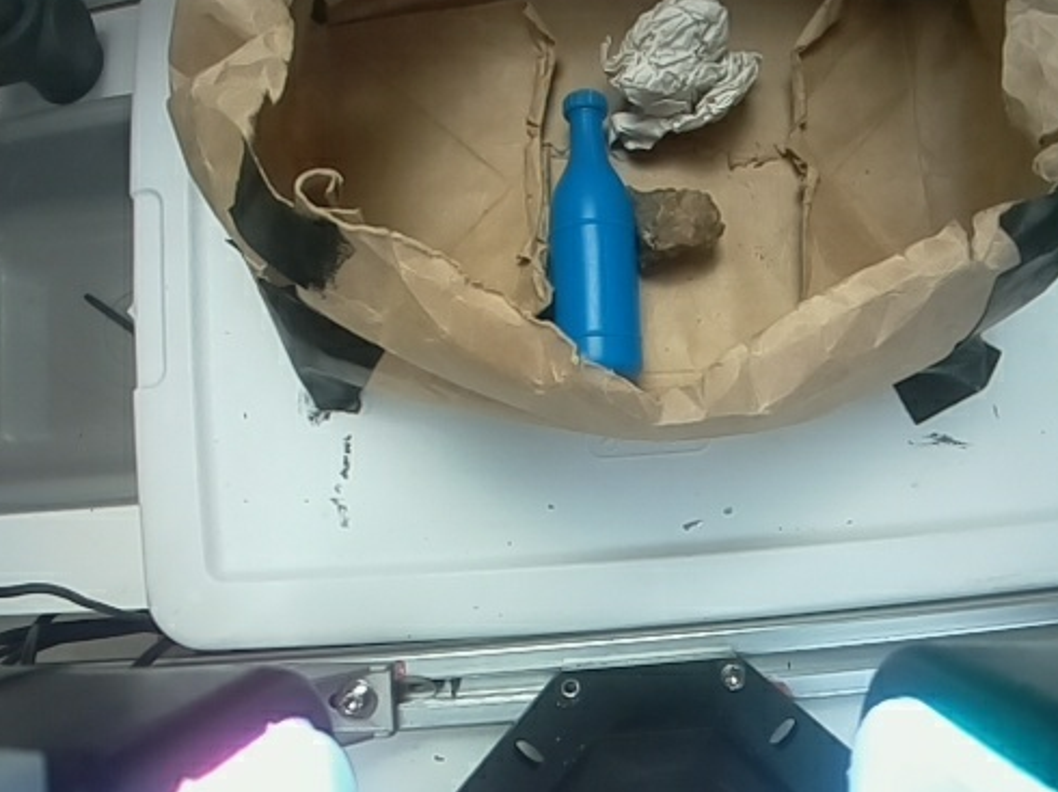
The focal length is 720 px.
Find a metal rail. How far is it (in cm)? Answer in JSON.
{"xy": [782, 635], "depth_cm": 27.5}
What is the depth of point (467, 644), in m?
0.280
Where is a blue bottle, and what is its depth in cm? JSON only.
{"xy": [594, 244], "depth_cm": 25.6}
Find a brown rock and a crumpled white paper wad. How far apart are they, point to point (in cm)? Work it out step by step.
Brown rock: at (676, 225), depth ≈ 25.7 cm
Crumpled white paper wad: at (676, 57), depth ≈ 24.4 cm
Offset across the image ≈ 5.6 cm
Depth offset = 25.7 − 24.4 = 1.3 cm
Distance = √(offset across the image² + depth offset²) = √(5.6² + 1.3²) = 5.7 cm
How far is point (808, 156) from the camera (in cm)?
27.4
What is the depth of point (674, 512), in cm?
27.9
